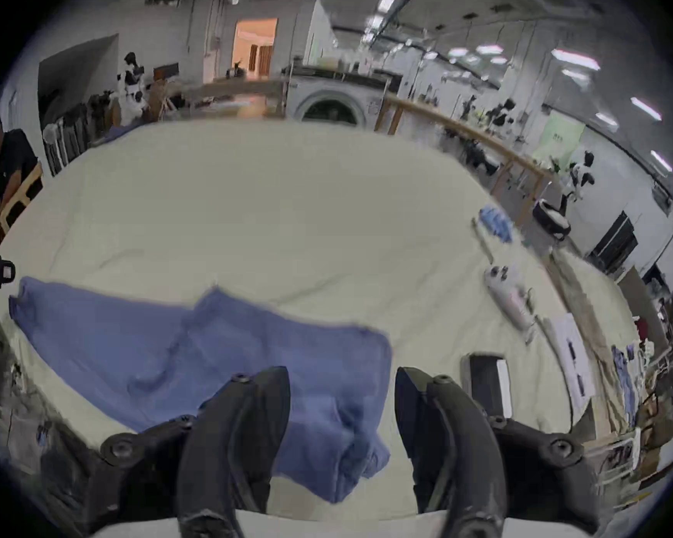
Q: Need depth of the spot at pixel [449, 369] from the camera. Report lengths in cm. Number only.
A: 22.1
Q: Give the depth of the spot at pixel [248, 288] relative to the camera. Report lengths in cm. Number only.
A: 24.7
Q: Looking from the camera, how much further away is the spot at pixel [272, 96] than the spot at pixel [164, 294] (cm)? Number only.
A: 100.1
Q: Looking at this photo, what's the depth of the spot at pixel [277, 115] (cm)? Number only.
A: 138.3
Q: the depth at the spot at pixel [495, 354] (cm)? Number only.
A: 23.7
